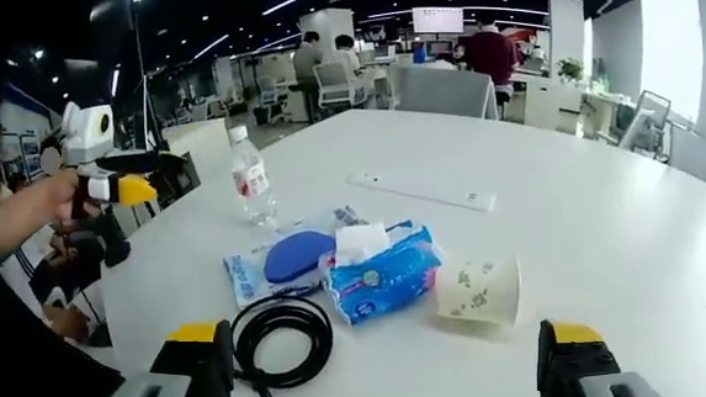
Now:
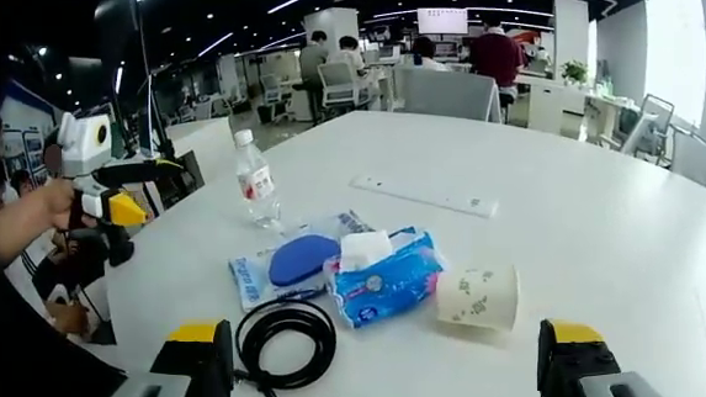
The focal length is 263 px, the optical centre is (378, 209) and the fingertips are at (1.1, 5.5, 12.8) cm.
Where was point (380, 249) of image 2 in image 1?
[376, 243]
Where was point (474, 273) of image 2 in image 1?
[474, 265]
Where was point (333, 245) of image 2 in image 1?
[328, 241]
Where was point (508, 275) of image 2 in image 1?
[509, 267]
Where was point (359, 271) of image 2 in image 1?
[355, 266]
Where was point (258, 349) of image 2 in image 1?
[252, 347]
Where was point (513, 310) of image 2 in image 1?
[514, 302]
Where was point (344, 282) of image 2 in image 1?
[340, 277]
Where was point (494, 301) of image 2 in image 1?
[495, 294]
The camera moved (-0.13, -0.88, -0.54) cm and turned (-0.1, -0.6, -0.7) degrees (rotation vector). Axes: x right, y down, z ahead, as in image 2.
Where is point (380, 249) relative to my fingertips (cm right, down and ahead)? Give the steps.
In image 1: (376, 243)
Lens distortion: small
Without the rotation = (376, 243) rotated by (0.1, 0.6, 0.7) degrees = (378, 243)
Parallax in y = 243 - 249 = -6 px, too small to triangulate
Estimated depth ~ 28.6 cm
Right of the camera = (x - centre x) * depth / focal length = (380 - 378) * 28.6 / 263 = 0.2 cm
Down from the camera = (y - centre y) * depth / focal length = (249 - 209) * 28.6 / 263 = 4.3 cm
Offset = (right, down, depth) - fingertips = (0.2, 4.3, 28.6) - (1.1, 5.5, 12.8) = (-0.9, -1.2, 15.8) cm
Would closing now pinch that exact spot? no
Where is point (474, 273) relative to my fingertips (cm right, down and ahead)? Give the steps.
In image 1: (474, 265)
Lens distortion: small
Without the rotation = (474, 265) rotated by (0.1, 0.6, 0.7) degrees = (476, 266)
Parallax in y = 266 - 273 = -7 px, too small to triangulate
Estimated depth ~ 25.6 cm
Right of the camera ~ 10.1 cm
Down from the camera ~ 6.7 cm
Offset = (right, down, depth) - fingertips = (10.1, 6.7, 25.6) - (1.1, 5.5, 12.8) = (9.0, 1.2, 12.8) cm
Would closing now pinch that exact spot? no
